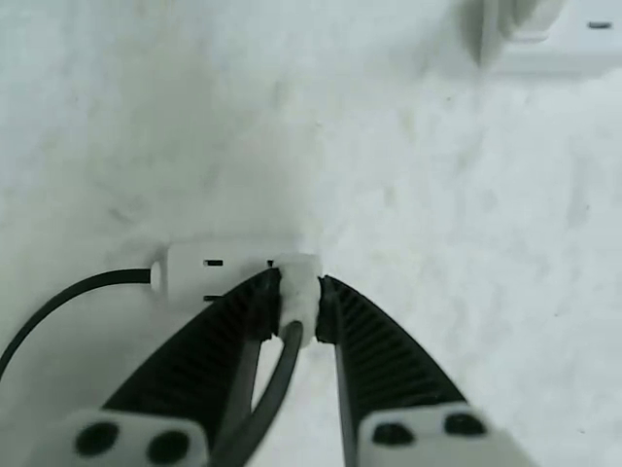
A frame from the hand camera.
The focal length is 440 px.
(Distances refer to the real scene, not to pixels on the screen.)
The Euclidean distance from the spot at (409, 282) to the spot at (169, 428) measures four inches.
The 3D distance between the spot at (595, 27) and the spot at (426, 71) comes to two inches.
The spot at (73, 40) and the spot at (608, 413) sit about ten inches from each other.
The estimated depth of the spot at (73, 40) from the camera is seven inches.
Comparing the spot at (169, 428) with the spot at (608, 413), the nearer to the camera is the spot at (169, 428).
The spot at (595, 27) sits five inches from the camera.
